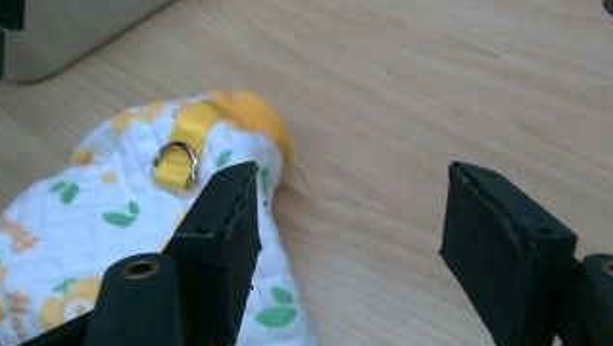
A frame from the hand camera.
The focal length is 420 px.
### Estimate, in the real 3D scene, the distance from the point at x=43, y=143 to the point at x=356, y=235. Answer in centimeters.
~21.4 centimeters

### How far back from the lens is the point at x=356, y=235 (centimeters)?
~20.7 centimeters

### Which has the larger depth value, the point at x=558, y=227 or the point at x=562, y=112?
The point at x=562, y=112

### Find how much deeper the point at x=20, y=89 is than the point at x=490, y=270 in this image. Answer in centimeters.
~23.6 centimeters

